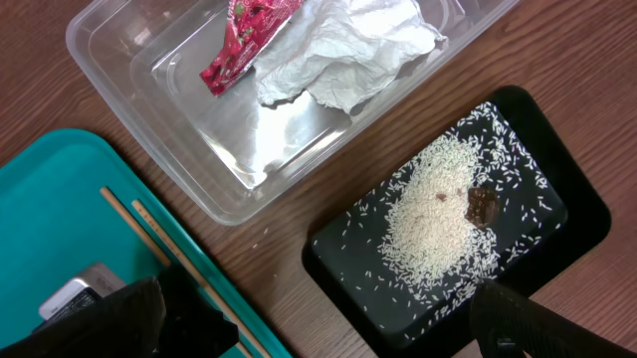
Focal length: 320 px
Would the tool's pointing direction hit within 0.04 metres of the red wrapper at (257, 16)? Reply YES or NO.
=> NO.
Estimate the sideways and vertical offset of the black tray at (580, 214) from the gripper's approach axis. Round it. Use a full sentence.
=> Move the gripper 0.28 metres to the right and 0.11 metres down.
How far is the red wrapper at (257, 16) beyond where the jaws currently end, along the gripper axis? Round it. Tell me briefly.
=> 0.25 metres forward.
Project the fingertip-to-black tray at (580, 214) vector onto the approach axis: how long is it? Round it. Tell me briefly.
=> Looks like 0.23 metres.
